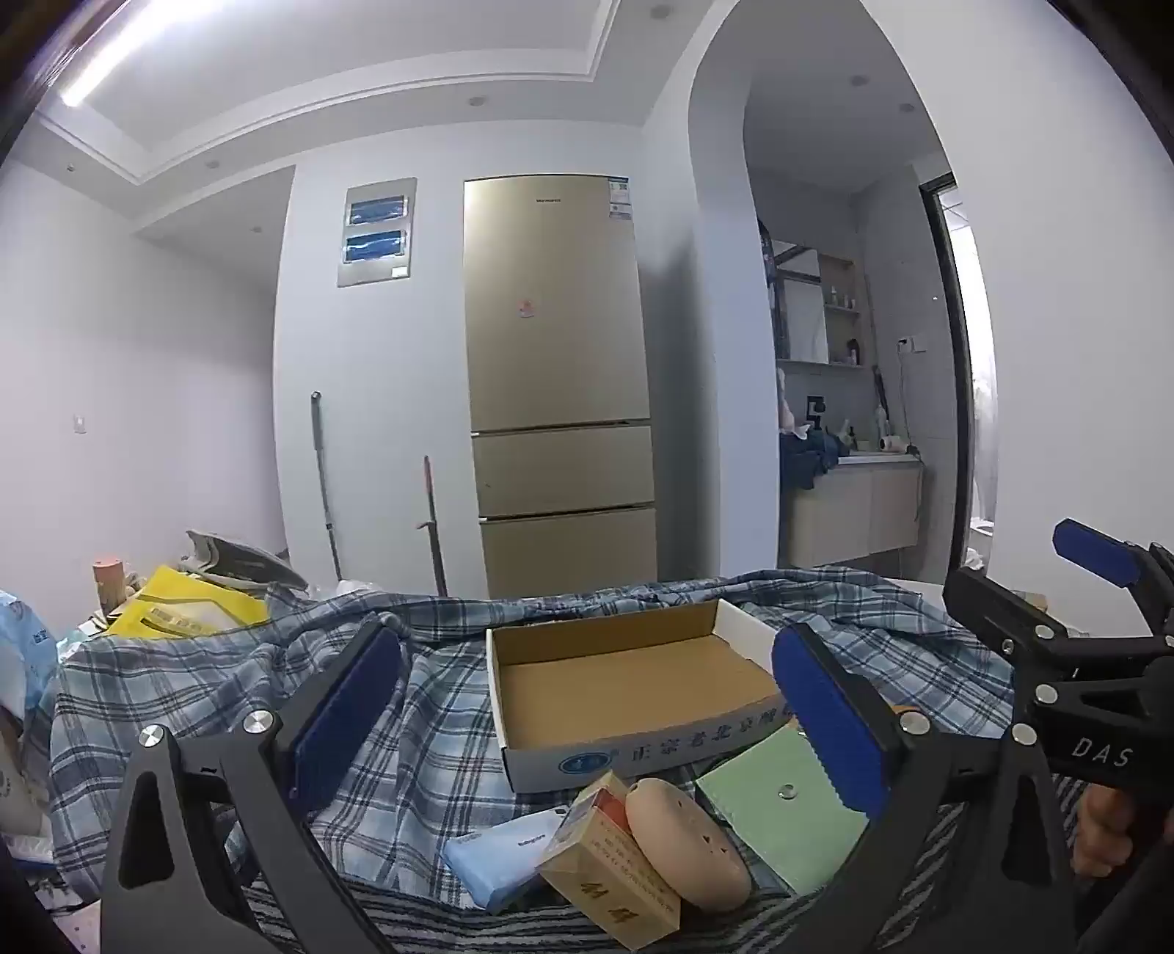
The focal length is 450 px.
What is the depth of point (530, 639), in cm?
40.3
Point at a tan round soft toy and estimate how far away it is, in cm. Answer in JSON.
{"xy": [682, 842], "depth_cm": 13.7}
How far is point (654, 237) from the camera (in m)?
1.73
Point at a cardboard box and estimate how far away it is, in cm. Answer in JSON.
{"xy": [633, 693], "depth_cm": 35.1}
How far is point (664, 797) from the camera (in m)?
0.16
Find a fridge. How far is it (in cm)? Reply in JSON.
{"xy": [552, 289], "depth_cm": 121.4}
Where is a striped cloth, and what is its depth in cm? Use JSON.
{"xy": [425, 780], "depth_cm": 23.9}
